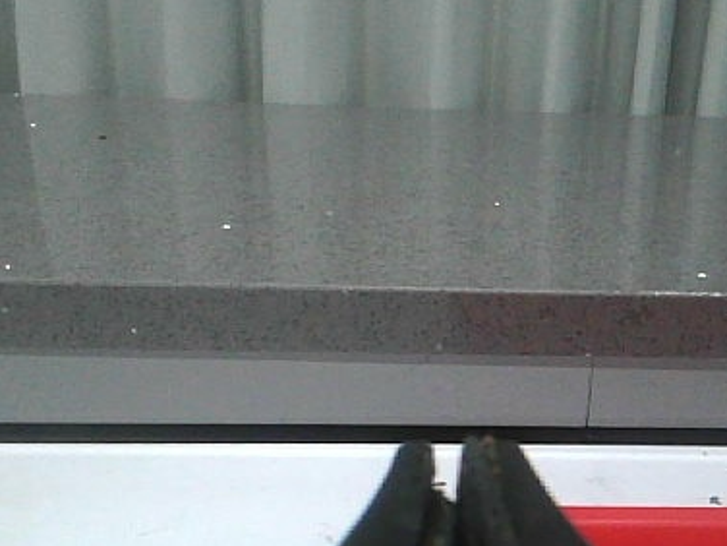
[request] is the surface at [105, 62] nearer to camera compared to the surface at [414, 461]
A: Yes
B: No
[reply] B
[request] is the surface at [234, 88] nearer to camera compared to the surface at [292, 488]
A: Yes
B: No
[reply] B
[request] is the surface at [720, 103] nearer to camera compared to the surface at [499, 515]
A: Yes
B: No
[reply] B
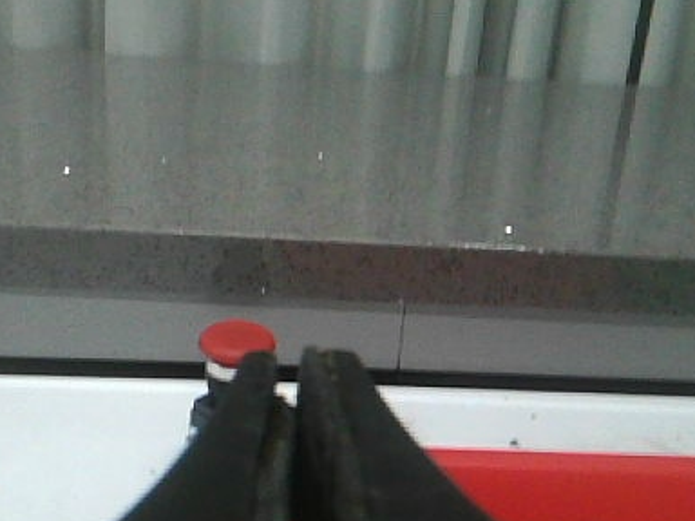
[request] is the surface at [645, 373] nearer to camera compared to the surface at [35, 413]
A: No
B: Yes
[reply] A
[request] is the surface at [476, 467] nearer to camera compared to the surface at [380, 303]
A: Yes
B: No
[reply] A
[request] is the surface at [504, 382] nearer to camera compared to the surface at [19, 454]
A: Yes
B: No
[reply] B
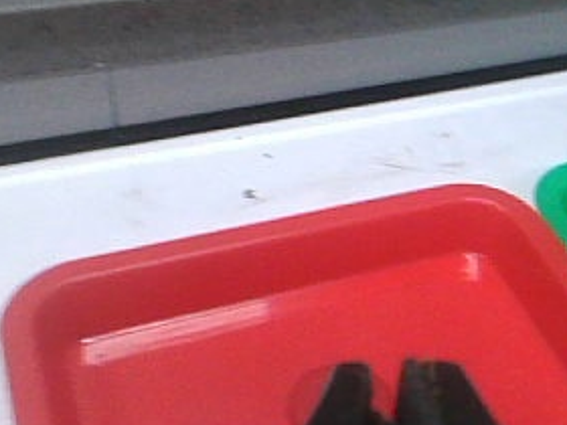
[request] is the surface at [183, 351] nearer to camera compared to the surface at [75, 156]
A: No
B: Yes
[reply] B
